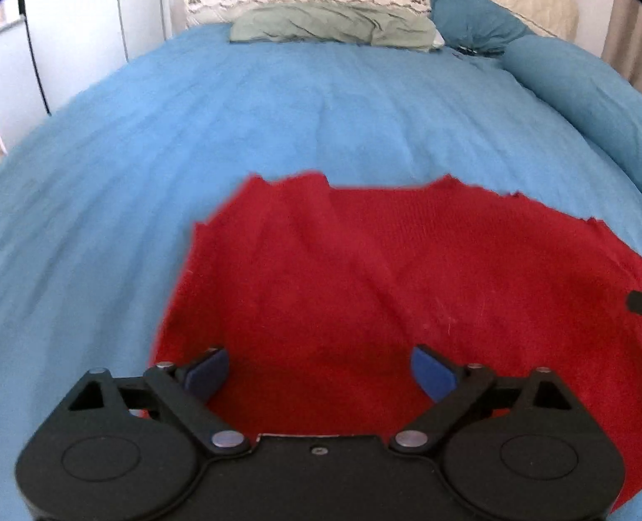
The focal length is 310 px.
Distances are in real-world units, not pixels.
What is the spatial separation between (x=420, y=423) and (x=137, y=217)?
9.84 inches

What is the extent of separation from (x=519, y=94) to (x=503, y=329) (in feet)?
2.34

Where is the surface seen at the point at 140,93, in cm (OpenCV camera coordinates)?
(-32.4, -30.9, 43.6)

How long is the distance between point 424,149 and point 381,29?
0.71 metres

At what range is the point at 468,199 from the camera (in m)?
0.23

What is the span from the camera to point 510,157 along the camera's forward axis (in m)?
0.33

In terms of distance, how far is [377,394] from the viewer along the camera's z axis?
13.3cm

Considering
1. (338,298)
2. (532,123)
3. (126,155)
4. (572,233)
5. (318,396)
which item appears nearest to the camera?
(318,396)

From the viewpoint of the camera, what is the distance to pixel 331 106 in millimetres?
374

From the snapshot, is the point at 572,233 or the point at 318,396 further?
the point at 572,233

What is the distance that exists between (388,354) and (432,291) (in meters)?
0.05

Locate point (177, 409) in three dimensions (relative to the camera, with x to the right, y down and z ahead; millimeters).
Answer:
(-37, 38, 68)

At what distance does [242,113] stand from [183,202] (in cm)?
18.0

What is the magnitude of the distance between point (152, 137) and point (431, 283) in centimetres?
34.5

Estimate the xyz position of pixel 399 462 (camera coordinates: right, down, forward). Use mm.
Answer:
(16, 40, 51)

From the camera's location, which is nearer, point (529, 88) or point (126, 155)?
point (126, 155)

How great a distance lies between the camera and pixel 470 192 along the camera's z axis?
23.8 cm

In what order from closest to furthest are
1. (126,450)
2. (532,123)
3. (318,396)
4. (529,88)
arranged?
(126,450) → (318,396) → (532,123) → (529,88)

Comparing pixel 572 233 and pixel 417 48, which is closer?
pixel 572 233

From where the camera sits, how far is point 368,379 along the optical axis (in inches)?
5.44

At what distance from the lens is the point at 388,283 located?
170mm

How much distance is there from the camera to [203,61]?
1.902ft

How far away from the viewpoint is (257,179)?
0.22 m
